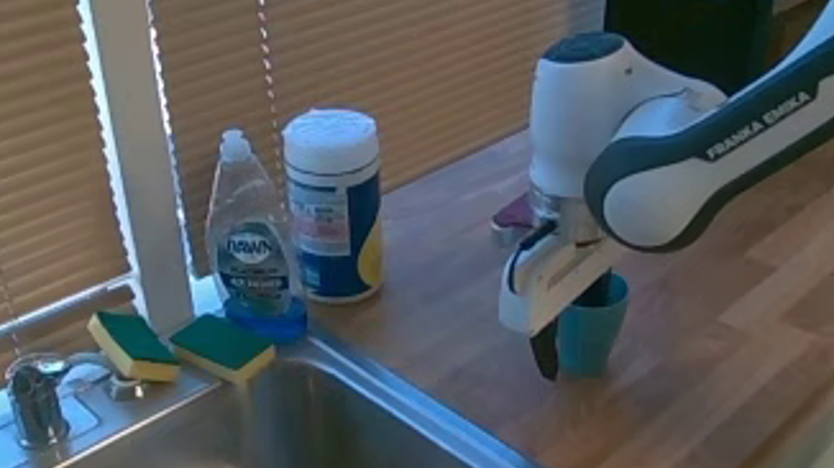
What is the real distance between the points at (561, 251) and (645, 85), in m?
0.17
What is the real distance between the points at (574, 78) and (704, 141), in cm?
14.4
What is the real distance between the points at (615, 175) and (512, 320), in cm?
21.0
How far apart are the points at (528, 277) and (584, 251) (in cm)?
8.6
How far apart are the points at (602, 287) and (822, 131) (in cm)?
36.4
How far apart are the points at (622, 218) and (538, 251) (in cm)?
14.5
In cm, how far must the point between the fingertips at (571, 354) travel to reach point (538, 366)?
5.1
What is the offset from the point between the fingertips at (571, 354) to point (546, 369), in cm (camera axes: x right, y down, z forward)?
-3.1, 1.1, -4.0
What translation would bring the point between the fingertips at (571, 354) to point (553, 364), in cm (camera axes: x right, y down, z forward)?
-2.5, 0.5, -4.8
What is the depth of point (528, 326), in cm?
93.7
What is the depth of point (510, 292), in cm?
93.4
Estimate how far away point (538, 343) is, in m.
1.01
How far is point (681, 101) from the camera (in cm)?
84.3
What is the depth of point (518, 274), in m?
0.92
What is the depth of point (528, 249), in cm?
91.1
